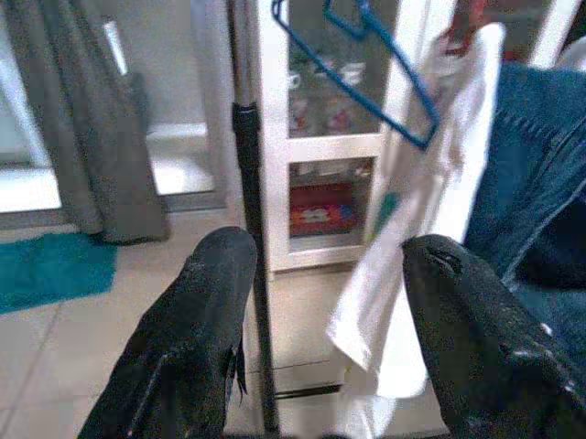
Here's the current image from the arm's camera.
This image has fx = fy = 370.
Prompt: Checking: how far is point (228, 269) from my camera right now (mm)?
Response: 79 mm

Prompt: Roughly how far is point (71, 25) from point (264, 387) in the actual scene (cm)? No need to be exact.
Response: 94 cm

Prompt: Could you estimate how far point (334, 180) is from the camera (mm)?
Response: 1036 mm

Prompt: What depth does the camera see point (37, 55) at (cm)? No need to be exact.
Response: 90 cm

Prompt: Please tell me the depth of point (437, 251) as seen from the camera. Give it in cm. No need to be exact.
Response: 8 cm

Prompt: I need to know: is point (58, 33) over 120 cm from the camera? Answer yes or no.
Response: no

